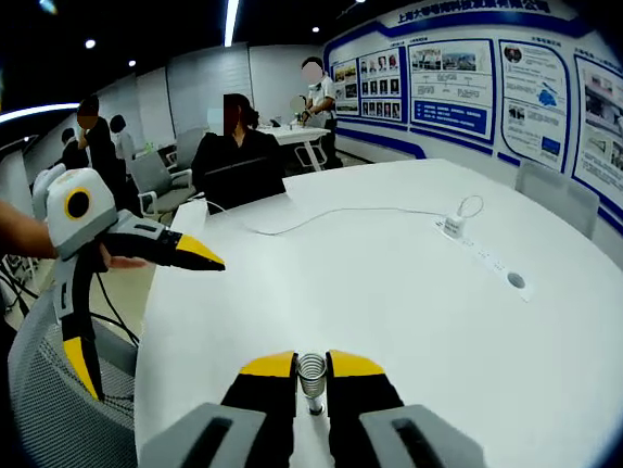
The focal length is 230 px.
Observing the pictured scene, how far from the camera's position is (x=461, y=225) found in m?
0.381

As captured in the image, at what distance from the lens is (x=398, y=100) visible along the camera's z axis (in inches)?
97.02

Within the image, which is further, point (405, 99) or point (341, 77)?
point (341, 77)

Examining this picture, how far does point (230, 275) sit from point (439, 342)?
0.324 metres

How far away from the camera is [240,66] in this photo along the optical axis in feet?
11.256

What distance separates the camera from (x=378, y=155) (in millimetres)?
3397

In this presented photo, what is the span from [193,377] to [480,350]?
34.3 cm

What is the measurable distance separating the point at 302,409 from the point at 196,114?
4.776 m

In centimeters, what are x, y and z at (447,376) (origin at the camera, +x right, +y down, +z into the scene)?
(14.7, 15.1, 17.8)

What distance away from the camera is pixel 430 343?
0.219 metres

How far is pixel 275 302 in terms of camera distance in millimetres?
303

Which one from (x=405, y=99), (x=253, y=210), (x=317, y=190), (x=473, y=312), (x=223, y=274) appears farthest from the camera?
(x=405, y=99)

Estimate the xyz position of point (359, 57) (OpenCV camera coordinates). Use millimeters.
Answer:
(754, -2833, 2777)

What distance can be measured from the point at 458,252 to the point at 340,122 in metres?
4.449

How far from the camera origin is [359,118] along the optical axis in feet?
11.424

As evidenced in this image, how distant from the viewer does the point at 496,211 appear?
48.6cm

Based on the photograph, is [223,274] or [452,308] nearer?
[452,308]
